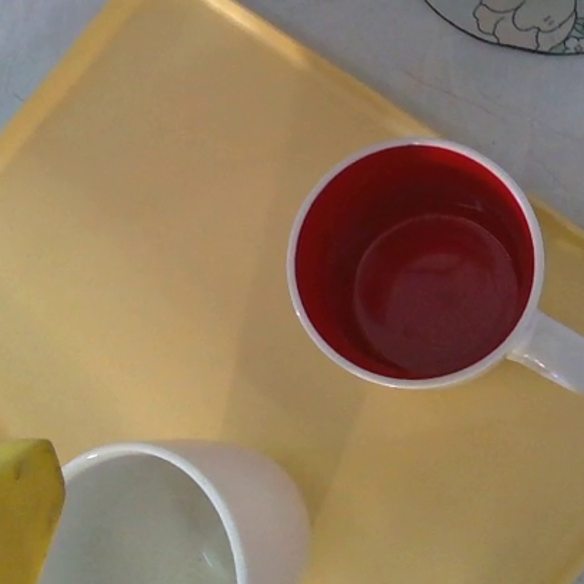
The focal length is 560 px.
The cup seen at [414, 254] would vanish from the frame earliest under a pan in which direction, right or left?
left
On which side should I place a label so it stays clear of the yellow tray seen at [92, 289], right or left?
right
